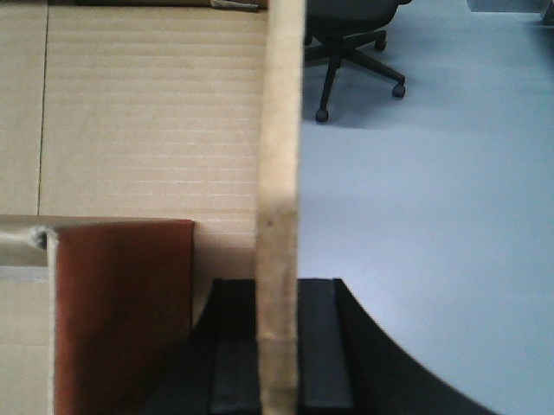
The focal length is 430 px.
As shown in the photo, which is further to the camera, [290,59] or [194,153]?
[194,153]

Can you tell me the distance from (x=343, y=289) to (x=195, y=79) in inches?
8.28

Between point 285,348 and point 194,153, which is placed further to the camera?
point 194,153

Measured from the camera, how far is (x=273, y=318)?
77 millimetres

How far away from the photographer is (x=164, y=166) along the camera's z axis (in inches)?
10.70

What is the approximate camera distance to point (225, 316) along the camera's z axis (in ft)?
0.31

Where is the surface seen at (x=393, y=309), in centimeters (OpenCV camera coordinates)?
(31.6, 31.4, 115.5)

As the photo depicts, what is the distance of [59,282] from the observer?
109 mm

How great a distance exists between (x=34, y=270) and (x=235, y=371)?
22.8 cm

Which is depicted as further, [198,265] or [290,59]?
[198,265]

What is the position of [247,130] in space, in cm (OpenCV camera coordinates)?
(-1.8, -4.0, 27.2)

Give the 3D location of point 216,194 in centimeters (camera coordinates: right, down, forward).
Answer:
(-3.7, 0.0, 26.7)

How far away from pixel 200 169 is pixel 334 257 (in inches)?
48.49

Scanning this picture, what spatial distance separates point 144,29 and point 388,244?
0.93 meters

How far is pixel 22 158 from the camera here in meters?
0.28

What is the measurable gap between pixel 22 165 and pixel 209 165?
0.403ft

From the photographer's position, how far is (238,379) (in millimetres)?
78

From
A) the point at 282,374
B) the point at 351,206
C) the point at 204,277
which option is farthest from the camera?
the point at 351,206

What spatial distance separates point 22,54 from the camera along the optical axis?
0.930 feet

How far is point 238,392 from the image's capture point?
0.07 m

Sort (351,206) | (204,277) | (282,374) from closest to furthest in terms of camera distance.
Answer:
1. (282,374)
2. (204,277)
3. (351,206)

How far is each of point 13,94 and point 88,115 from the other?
2.10 inches

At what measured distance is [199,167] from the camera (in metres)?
0.27
